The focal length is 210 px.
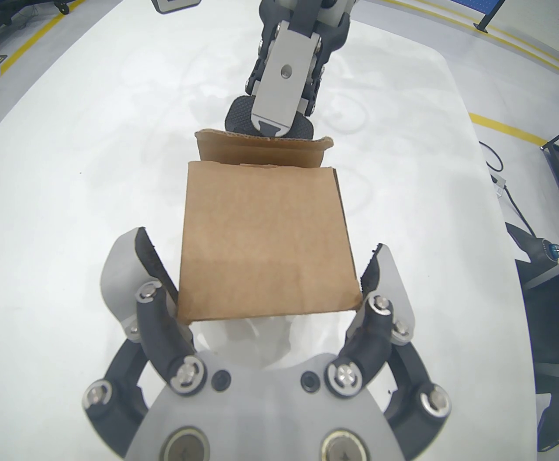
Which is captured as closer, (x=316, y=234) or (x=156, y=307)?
(x=156, y=307)

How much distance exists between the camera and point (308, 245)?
0.10 metres

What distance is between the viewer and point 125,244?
0.09 m

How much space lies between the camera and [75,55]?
0.810 ft

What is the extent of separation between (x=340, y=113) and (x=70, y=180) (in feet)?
1.00

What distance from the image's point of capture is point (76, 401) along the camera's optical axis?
0.12 meters

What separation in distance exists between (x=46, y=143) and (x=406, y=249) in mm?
376

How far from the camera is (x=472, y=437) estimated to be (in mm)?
141

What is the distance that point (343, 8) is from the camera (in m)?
0.10

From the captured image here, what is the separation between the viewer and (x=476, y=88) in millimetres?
1412

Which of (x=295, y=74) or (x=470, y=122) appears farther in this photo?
(x=470, y=122)

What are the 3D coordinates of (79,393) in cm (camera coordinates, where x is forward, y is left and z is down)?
(12.5, 12.4, 10.6)

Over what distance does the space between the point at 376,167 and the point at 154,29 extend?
372 millimetres

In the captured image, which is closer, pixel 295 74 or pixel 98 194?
pixel 295 74

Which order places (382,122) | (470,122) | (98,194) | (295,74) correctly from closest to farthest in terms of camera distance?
(295,74)
(98,194)
(382,122)
(470,122)

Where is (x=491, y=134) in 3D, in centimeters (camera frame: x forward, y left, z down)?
(122.7, -144.9, -64.5)

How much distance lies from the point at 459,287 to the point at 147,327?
0.846ft

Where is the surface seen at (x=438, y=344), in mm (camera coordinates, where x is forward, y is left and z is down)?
(169, -145, 94)

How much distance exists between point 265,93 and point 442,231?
0.23 m

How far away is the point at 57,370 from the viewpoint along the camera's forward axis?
12.8 centimetres

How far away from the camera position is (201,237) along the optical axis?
0.10 metres

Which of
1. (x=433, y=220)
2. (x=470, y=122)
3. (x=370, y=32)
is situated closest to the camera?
(x=433, y=220)

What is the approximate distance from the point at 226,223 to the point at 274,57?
0.08 meters
